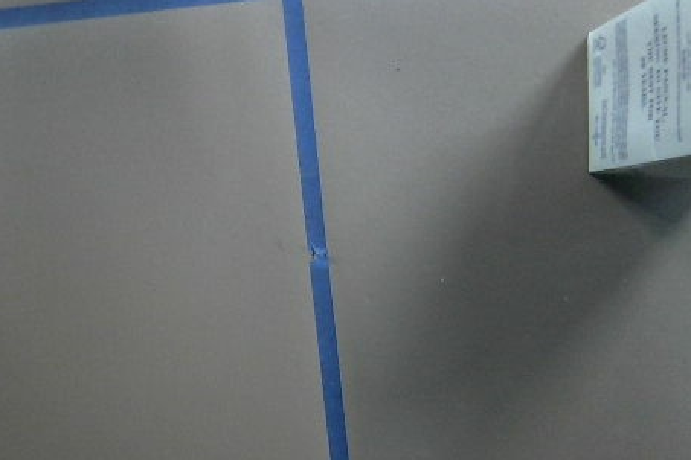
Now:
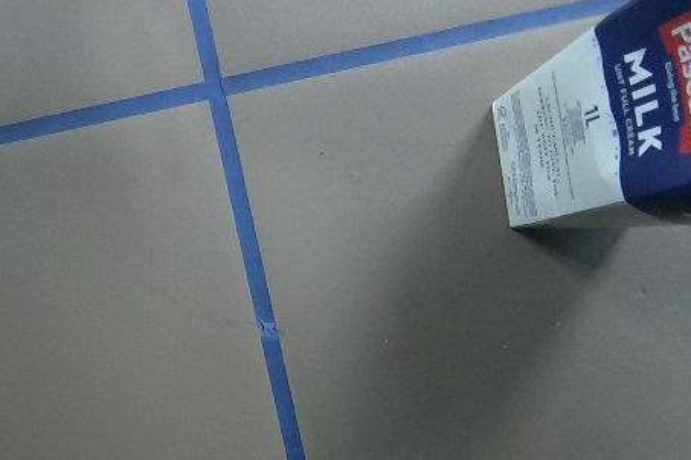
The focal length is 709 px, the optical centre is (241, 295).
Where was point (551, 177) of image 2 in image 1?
[654, 117]
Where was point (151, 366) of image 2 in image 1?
[190, 282]
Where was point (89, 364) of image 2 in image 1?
[124, 273]
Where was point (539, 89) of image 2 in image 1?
[655, 16]
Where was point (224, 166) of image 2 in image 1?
[291, 73]
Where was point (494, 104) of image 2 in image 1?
[592, 34]
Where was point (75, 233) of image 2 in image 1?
[122, 130]
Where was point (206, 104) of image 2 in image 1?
[279, 1]
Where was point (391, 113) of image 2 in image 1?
[478, 33]
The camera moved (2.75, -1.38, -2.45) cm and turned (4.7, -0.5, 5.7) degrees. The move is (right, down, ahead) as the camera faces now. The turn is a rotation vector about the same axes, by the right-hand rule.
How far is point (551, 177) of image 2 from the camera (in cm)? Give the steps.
In image 1: (654, 117)
Lens distortion: small
Without the rotation = (654, 117) rotated by (-4.7, 0.5, -5.7) degrees = (638, 137)
Disparity in x = 638 − 551 = 87 px
Pixels from centre = 638 − 241 = 397 px
Depth = (focal length × move right − pixels from centre × move ahead) ÷ disparity = (709 × 2.75 − 397 × (-2.45)) ÷ 87 = (1949.75 − (-972.65)) ÷ 87 = 2922.4 ÷ 87 = 33.6 cm
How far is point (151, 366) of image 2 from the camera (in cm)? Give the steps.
In image 1: (190, 282)
Lens distortion: small
Without the rotation = (190, 282) rotated by (-4.7, 0.5, -5.7) degrees = (198, 345)
Disparity in x = 198 − 151 = 47 px
Pixels from centre = 198 − 241 = -43 px
Depth = (focal length × move right − pixels from centre × move ahead) ÷ disparity = (709 × 2.75 − (-43) × (-2.45)) ÷ 47 = (1949.75 − 105.35) ÷ 47 = 1844.4 ÷ 47 = 39.2 cm
